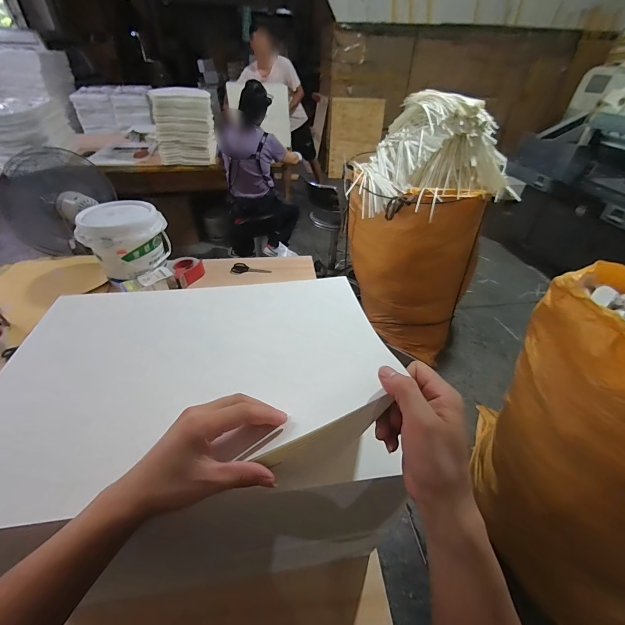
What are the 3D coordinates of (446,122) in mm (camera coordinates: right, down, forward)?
(595, -840, 1379)

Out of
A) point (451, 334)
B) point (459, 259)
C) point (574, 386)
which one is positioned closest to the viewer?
point (574, 386)

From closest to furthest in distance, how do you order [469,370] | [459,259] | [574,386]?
1. [574,386]
2. [459,259]
3. [469,370]

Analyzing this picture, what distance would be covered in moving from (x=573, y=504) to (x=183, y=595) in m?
1.100

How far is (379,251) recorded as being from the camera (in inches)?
69.84

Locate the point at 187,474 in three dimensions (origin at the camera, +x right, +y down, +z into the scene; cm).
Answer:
(-10.8, 14.0, 27.0)

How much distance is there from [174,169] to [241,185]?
66.8 centimetres

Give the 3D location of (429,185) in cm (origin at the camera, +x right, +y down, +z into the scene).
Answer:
(55.1, -59.6, 146.6)

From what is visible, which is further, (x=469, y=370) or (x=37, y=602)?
(x=469, y=370)

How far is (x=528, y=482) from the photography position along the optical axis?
1.044m

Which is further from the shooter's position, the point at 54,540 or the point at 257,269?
the point at 257,269

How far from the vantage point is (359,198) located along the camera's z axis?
1.681 meters

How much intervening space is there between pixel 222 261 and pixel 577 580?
164.7 centimetres

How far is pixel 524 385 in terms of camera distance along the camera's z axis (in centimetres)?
103.9

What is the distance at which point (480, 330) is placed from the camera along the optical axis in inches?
89.09

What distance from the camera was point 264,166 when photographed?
2100 millimetres

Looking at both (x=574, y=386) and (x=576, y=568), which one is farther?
(x=576, y=568)

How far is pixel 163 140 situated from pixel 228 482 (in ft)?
8.390

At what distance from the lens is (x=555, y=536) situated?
1.012 metres

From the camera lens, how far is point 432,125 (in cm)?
144.4

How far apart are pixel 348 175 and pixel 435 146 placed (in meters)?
0.493

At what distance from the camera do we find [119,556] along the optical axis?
53.3cm

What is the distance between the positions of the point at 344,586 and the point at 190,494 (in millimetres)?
440
